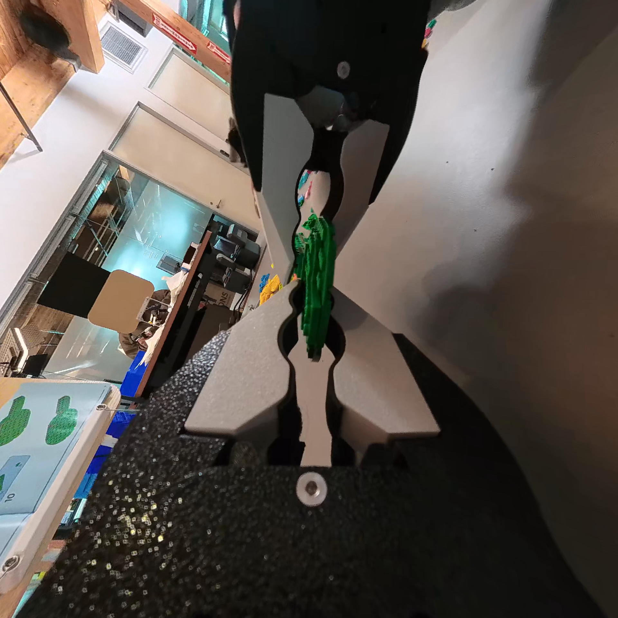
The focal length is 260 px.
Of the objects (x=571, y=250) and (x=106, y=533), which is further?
(x=571, y=250)

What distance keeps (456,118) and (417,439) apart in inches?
9.35

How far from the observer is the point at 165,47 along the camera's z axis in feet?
13.047

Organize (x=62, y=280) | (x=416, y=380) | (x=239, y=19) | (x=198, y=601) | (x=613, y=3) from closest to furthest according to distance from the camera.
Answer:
(x=198, y=601) → (x=416, y=380) → (x=239, y=19) → (x=613, y=3) → (x=62, y=280)

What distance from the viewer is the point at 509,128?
0.497 ft

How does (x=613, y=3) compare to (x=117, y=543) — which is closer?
(x=117, y=543)

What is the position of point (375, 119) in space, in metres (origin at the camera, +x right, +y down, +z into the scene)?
(0.034, -0.097, 0.133)

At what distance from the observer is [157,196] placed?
12.493ft

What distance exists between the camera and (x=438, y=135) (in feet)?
0.682

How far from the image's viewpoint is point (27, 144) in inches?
120.56

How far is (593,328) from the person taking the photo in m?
0.090

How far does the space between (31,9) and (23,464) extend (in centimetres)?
508.0

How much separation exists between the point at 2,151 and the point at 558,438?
4851mm

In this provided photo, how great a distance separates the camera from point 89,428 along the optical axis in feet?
1.263

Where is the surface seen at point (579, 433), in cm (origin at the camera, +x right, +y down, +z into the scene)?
(8.7, 4.0, 8.3)

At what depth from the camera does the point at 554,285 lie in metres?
0.104

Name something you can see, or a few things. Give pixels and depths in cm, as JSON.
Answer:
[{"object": "pale grey-white tabletop", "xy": [468, 167], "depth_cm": 16.8}]

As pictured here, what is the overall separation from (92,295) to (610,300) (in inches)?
73.35
